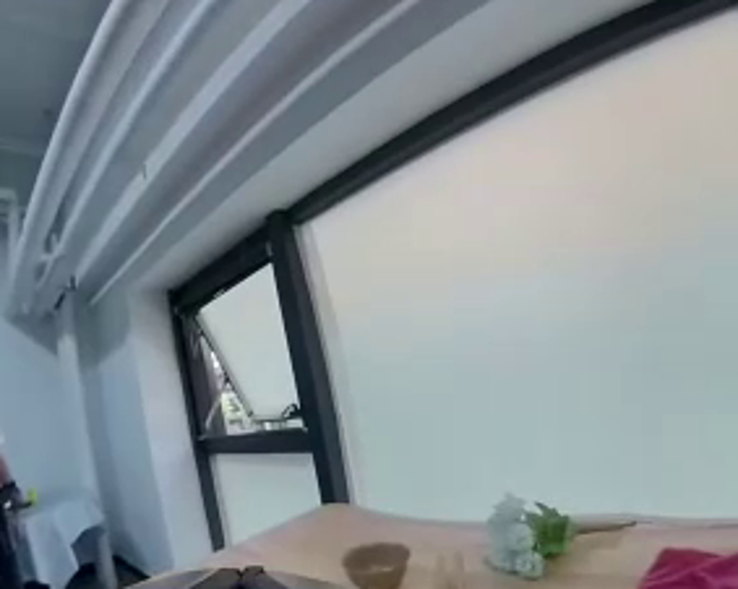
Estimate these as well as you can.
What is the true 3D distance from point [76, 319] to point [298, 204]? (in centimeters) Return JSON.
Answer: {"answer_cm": 173.9}
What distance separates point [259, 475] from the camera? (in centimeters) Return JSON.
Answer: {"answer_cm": 159.9}
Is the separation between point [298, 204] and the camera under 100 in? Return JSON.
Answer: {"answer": true}
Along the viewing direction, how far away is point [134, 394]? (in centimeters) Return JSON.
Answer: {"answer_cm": 173.5}
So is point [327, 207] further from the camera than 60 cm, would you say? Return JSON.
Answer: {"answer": true}
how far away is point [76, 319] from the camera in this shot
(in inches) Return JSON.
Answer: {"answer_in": 81.0}
